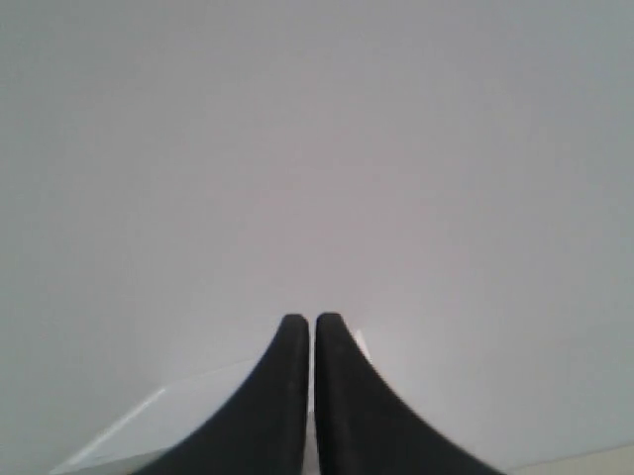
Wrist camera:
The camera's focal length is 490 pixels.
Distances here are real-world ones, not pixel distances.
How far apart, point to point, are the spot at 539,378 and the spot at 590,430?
Around 91 mm
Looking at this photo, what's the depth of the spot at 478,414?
Around 670 mm
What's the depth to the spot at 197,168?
Around 702 mm
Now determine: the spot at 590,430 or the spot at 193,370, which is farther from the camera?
The spot at 193,370
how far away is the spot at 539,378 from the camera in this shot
Around 646 mm
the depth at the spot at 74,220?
Around 758 mm
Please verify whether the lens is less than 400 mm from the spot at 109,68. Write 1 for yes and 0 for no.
0
